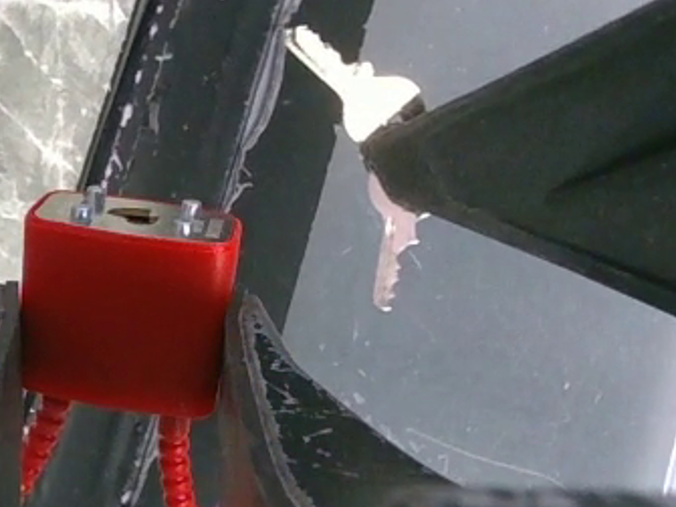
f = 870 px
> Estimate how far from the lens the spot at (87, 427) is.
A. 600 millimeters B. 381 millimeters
B
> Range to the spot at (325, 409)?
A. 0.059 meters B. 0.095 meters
B
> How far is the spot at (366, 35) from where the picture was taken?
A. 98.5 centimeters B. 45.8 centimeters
B
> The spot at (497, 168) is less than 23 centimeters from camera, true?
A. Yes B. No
A
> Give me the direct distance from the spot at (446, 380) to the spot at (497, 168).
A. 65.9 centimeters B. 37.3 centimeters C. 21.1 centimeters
B
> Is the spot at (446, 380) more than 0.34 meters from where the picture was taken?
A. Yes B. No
A
